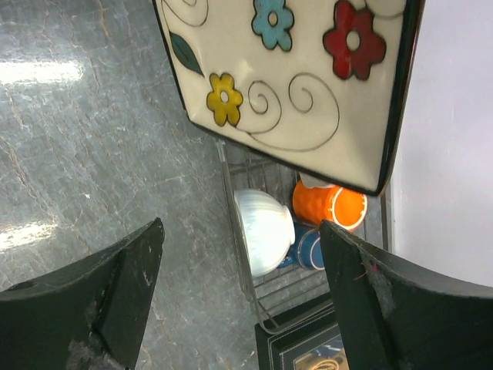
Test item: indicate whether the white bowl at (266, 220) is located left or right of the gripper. Right, I think.
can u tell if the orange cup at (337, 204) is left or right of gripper The orange cup at (337, 204)? right.
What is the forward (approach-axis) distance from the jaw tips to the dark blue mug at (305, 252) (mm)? Still 125 millimeters.
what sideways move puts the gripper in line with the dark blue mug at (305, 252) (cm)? 8.9 centimeters right to line up with the dark blue mug at (305, 252).
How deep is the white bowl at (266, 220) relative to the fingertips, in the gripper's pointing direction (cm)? Close to 12.4 centimeters.
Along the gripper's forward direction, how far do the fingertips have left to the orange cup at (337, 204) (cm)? About 17.9 centimeters, forward only.
